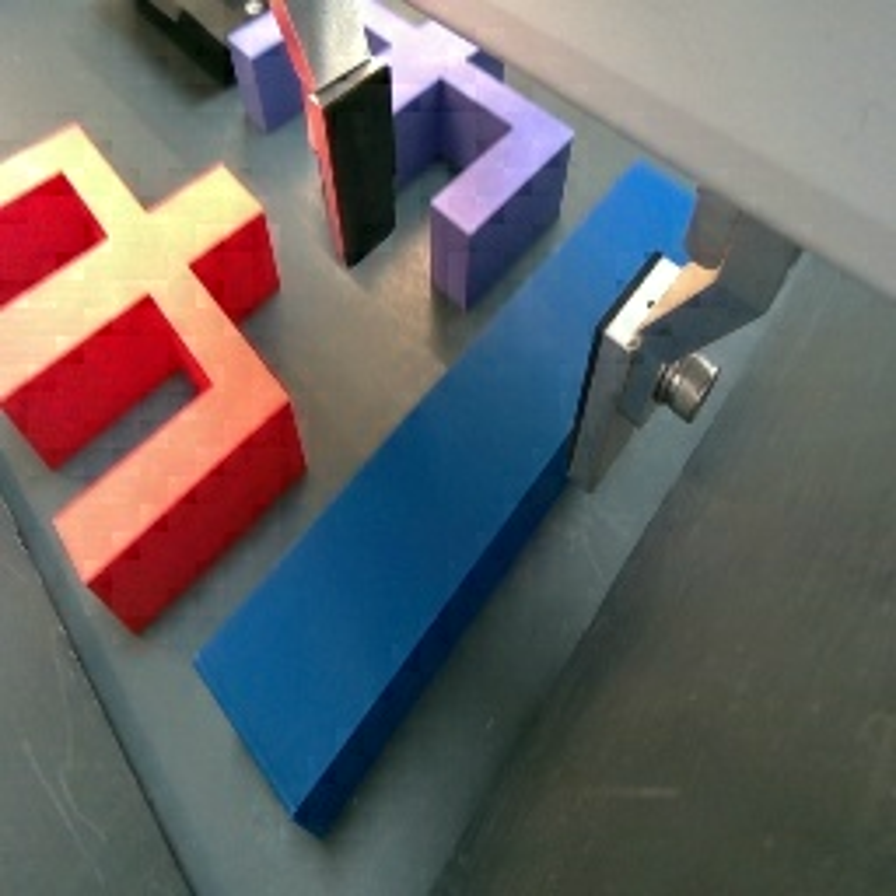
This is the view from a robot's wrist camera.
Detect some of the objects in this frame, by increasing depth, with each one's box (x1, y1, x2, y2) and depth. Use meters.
- blue rectangular block: [196, 164, 693, 833], 0.128 m
- black plastic part: [315, 60, 396, 266], 0.131 m
- red block: [0, 126, 304, 630], 0.187 m
- purple block: [234, 4, 574, 308], 0.220 m
- purple block: [228, 14, 301, 133], 0.264 m

